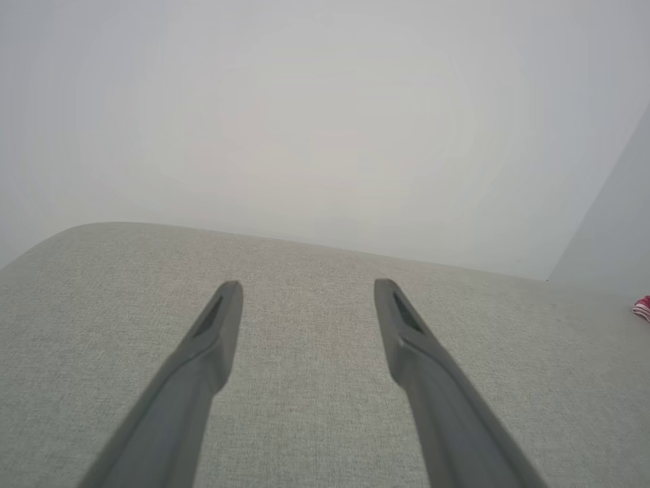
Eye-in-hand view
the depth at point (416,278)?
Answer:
46 centimetres
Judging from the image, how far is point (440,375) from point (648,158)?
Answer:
95 centimetres
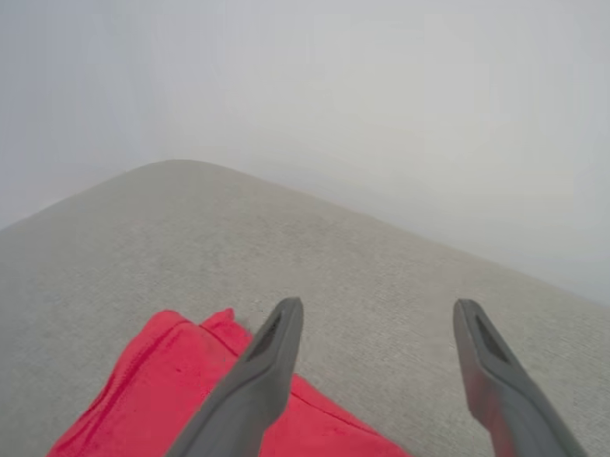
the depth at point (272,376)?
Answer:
8 centimetres
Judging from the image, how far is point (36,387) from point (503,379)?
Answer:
39 centimetres
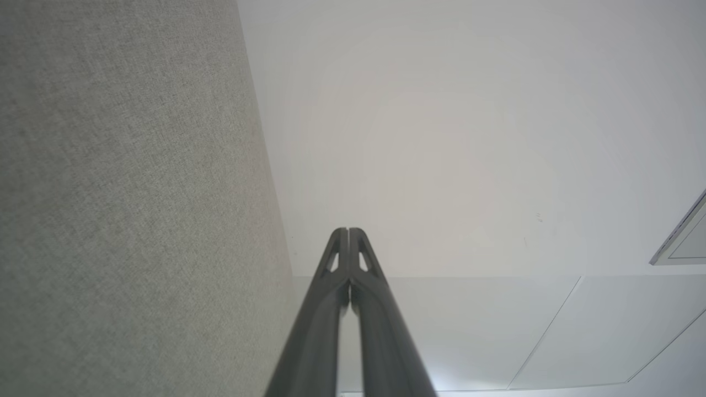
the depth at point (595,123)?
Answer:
58 centimetres
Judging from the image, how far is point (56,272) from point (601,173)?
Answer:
92 centimetres
